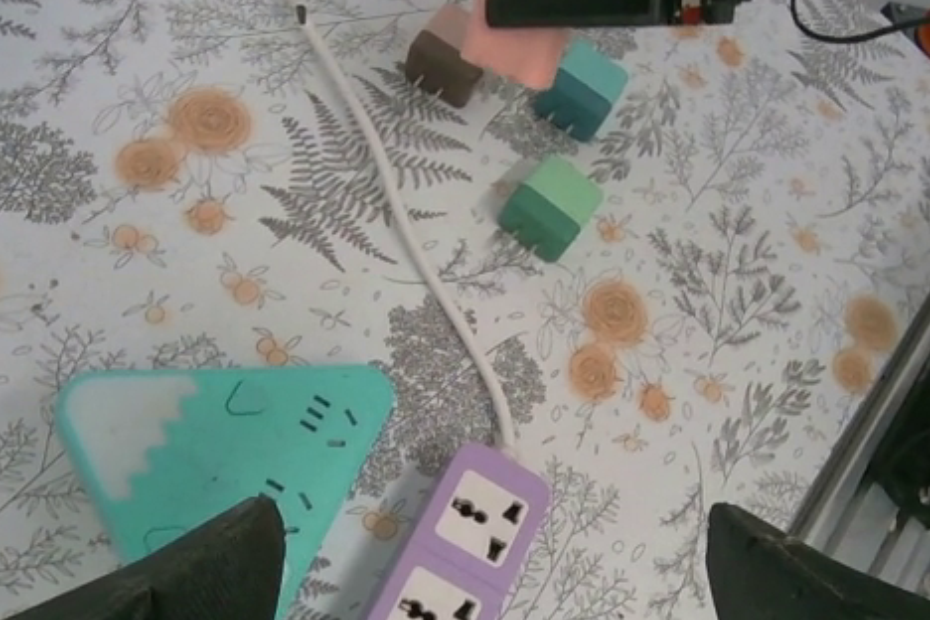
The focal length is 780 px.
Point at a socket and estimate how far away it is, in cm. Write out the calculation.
Pixel: (235, 448)
Edge pixels: (60, 391), (343, 502)
Apparent size = √((343 − 60)² + (502 − 391)²) = 304 px
True size ≈ 11.7 cm
Distance from the camera = focal length × true size / apparent size = 780 × 11.7 / 304 = 30.0 cm
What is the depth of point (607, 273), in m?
0.445
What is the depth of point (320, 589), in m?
0.346
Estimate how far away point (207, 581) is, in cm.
11.2
